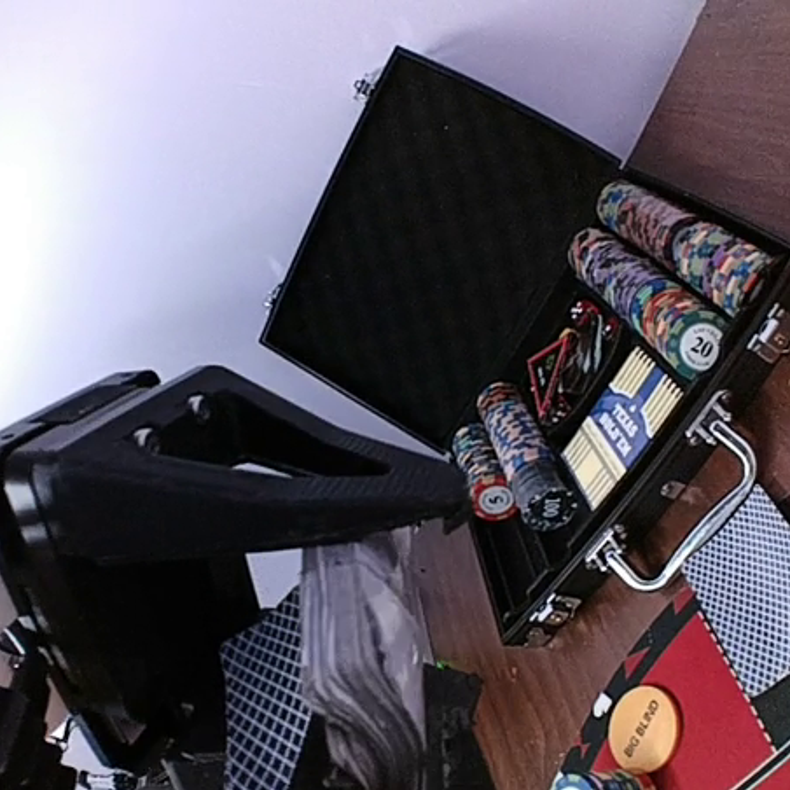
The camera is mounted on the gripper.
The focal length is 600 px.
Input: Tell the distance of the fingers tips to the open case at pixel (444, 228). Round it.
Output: About 0.44 meters straight-line.
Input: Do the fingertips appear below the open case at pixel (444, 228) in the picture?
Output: Yes.
